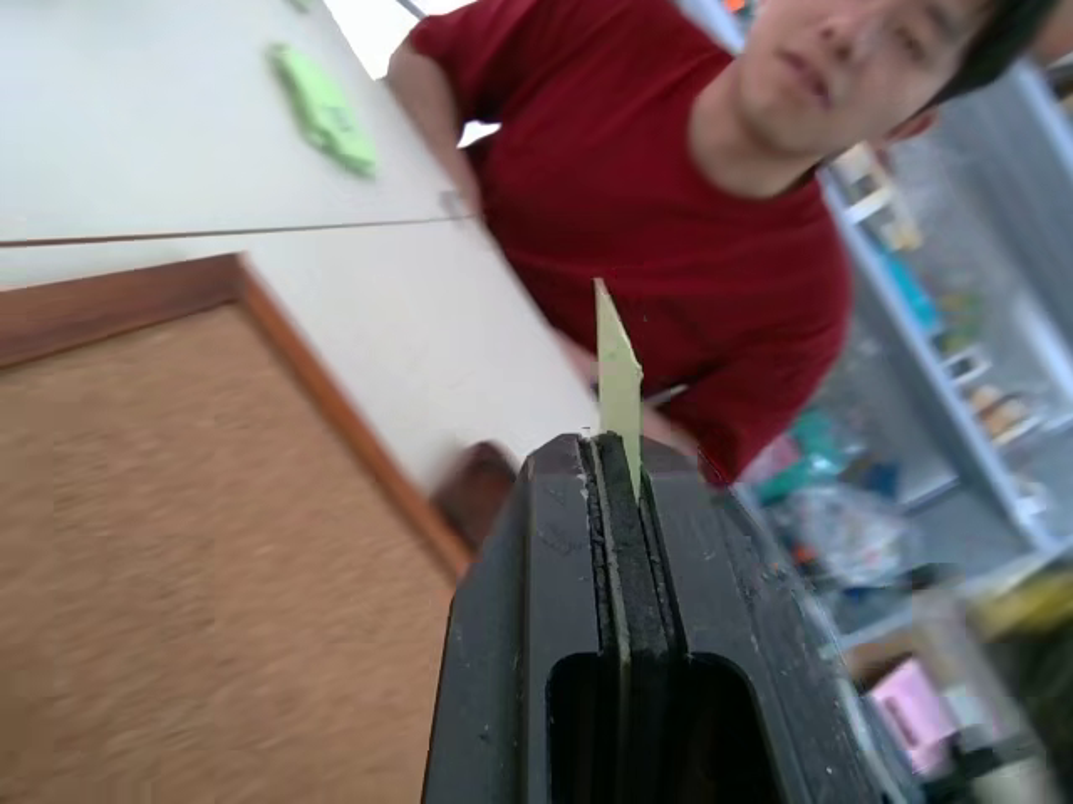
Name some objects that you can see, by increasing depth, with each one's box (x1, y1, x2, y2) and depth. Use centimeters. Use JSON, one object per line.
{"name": "dark brown object", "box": [0, 255, 471, 578], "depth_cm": 16.5}
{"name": "wood framed cork board", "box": [0, 256, 466, 804], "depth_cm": 17.0}
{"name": "dark brown object", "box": [433, 442, 516, 553], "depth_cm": 32.5}

